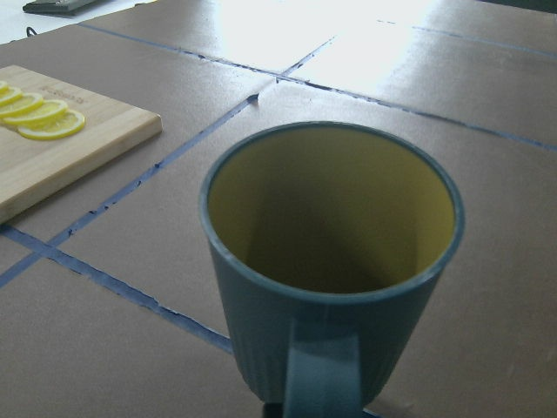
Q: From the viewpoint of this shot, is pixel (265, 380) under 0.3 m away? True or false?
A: true
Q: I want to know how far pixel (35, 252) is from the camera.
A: Around 0.289 m.
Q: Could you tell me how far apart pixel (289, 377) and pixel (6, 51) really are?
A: ~0.675 m
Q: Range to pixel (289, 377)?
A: That's 0.100 m.
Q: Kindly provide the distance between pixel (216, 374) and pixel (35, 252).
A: That's roughly 0.164 m.
